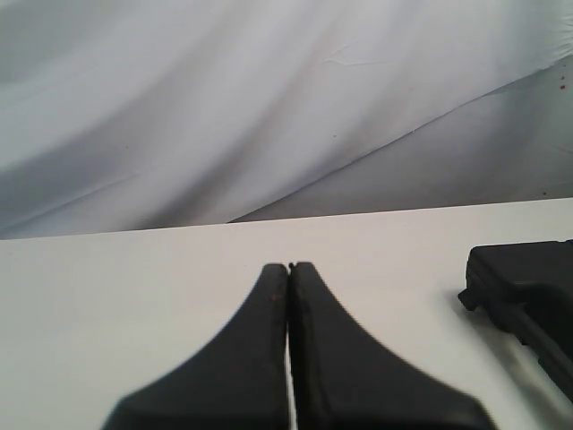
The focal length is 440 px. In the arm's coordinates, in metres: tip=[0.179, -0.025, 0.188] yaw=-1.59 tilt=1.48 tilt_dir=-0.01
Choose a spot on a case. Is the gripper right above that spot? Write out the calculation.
Case: at (528, 296)
Spot straight below the gripper: below the image
Error right in the image ~ 0.220 m
Error up in the image ~ 0.243 m
Image right, in the arm's axes = (cos(yaw), sin(yaw)) = (cos(-1.59), sin(-1.59)) = (-0.019, -1.000)
Image up, in the arm's axes = (-sin(yaw), cos(yaw)) = (1.000, -0.019)
Move = error right * image right + error up * image up = 0.220 * (-0.019, -1.000) + 0.243 * (1.000, -0.019) = (0.239, -0.225) m
New position = tip + move = (0.179, -0.025) + (0.239, -0.225) = (0.418, -0.250) m
Distance to move = sqrt(0.239**2 + (-0.225)**2) = 0.328 m
Lined up (within 0.02 m)? 0.328 >= 0.02, so no
